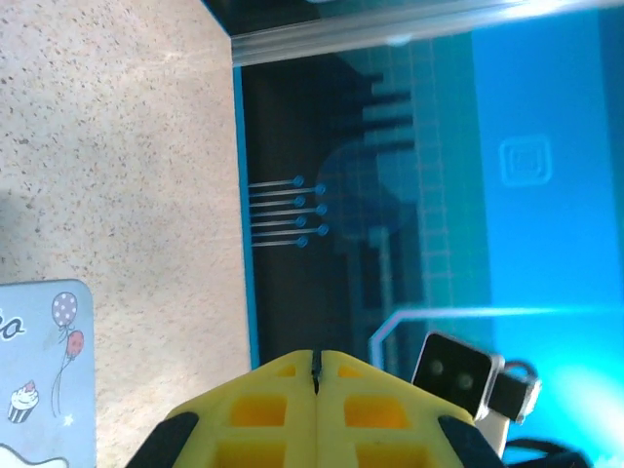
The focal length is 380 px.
Query: Report the depth value at the point at (x=5, y=292). Report lengths in m. Just the number.
Result: 0.161
Query: I'd like to know which is nearer the camera: the point at (x=174, y=313) or the point at (x=231, y=136).
Result: point at (x=174, y=313)
Query: Camera-to-point at (x=362, y=83) range? Report lengths in m. Just the number.
Result: 0.676
